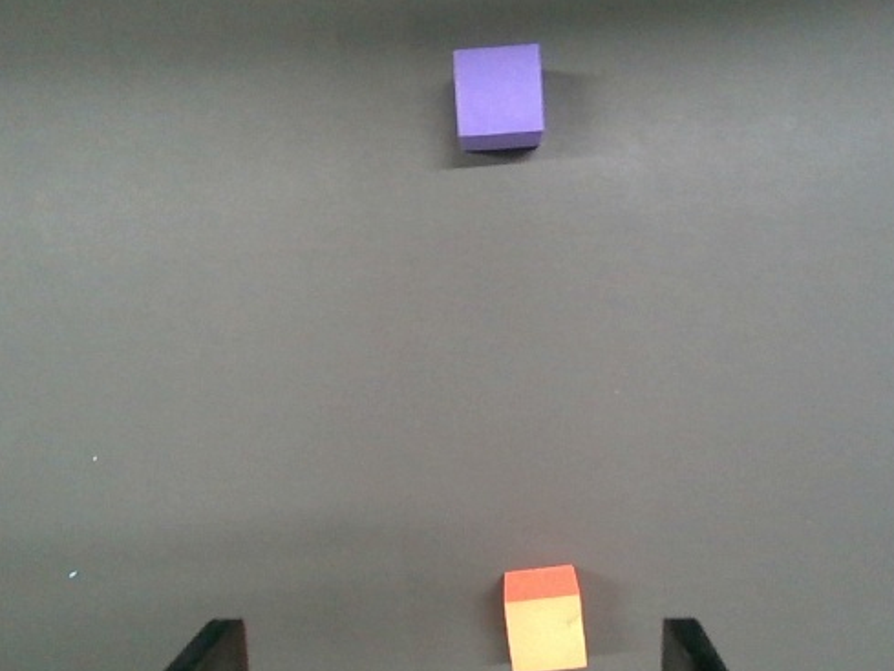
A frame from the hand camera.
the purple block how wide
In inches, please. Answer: 2.4 inches.
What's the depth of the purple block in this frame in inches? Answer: 19.8 inches.
